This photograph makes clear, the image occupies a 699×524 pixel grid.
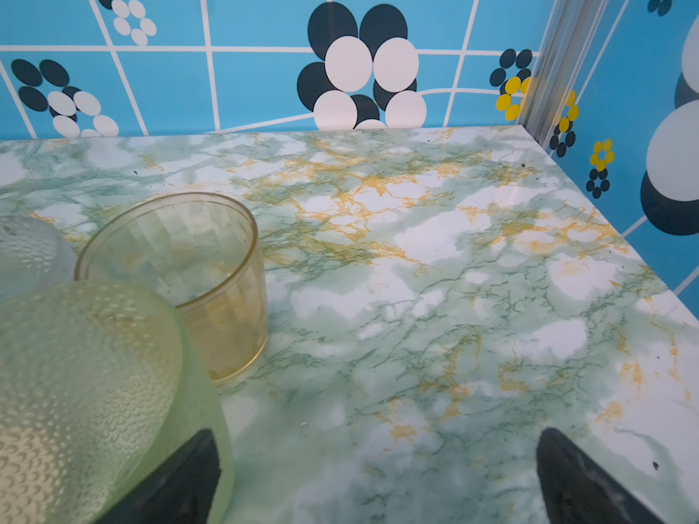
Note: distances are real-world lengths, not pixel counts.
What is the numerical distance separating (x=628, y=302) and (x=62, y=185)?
1.578 feet

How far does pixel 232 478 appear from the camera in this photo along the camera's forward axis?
158mm

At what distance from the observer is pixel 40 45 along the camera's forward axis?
360 mm

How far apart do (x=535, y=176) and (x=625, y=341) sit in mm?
183

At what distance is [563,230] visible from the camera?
275 mm

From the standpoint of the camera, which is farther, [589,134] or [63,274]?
[589,134]

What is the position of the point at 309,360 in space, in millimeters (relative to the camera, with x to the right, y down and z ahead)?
(-22, 56, 202)

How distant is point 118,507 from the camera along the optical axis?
6.6 centimetres

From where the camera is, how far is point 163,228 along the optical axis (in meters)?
0.19

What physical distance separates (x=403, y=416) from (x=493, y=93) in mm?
406

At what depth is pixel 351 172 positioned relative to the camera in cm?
33.4

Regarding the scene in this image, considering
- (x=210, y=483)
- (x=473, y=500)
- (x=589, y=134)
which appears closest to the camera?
(x=210, y=483)

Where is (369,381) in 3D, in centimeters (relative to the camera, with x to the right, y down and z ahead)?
(1.3, 6.5, 19.3)

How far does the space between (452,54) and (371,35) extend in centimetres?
10.1

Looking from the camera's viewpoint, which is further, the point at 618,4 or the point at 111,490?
the point at 618,4

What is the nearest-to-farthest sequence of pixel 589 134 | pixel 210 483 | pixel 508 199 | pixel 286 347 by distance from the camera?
1. pixel 210 483
2. pixel 286 347
3. pixel 508 199
4. pixel 589 134

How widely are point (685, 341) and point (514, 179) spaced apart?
0.611 ft

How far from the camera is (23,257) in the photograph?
161 mm

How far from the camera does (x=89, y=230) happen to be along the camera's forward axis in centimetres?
28.4

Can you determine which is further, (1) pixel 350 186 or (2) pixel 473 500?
(1) pixel 350 186

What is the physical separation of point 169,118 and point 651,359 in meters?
0.51

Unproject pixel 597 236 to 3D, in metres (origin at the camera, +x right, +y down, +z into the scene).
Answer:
(0.215, -0.021, 0.270)

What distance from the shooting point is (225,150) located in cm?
36.1
